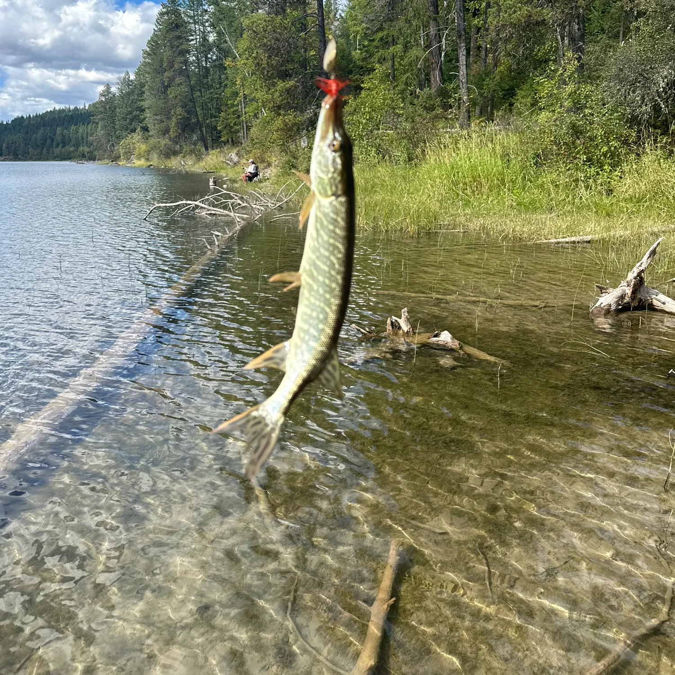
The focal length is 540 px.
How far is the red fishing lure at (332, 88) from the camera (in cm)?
142.2
